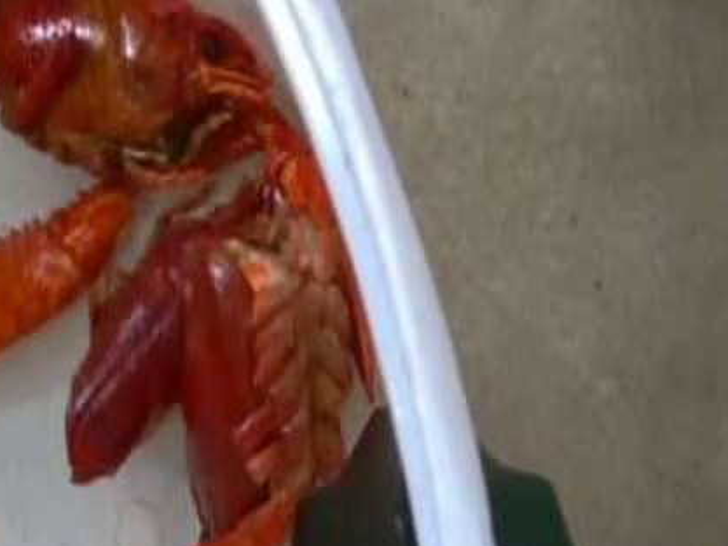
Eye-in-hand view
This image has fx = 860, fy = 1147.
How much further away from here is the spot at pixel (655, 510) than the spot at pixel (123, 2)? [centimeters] It's 51.1 centimetres farther away.
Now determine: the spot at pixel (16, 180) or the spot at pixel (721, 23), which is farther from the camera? The spot at pixel (721, 23).
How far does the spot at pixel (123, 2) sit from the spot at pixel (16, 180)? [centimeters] About 4.8 centimetres.
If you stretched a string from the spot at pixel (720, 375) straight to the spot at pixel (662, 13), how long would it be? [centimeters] Around 21.2 centimetres.
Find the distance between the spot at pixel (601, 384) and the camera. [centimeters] About 69.3 centimetres from the camera.
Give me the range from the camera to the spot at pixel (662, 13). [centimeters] It's roughly 66.7 centimetres from the lens.
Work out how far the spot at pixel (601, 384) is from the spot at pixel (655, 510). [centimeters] approx 8.7 centimetres
